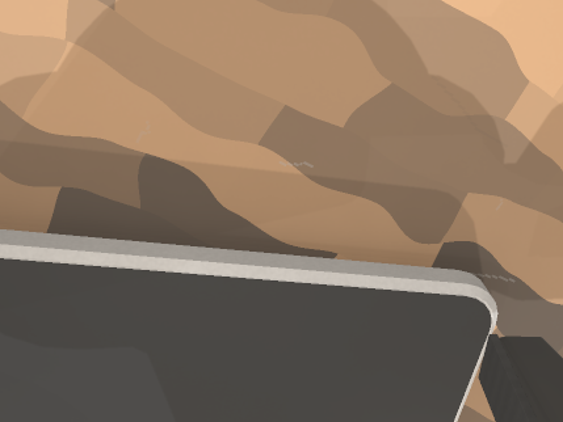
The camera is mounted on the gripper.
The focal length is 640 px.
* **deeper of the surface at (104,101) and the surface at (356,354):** The surface at (356,354)
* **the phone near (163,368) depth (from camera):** 13.1 cm
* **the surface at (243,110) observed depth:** 11.5 cm
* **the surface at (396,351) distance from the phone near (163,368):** 4.9 cm
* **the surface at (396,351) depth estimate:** 13.6 cm
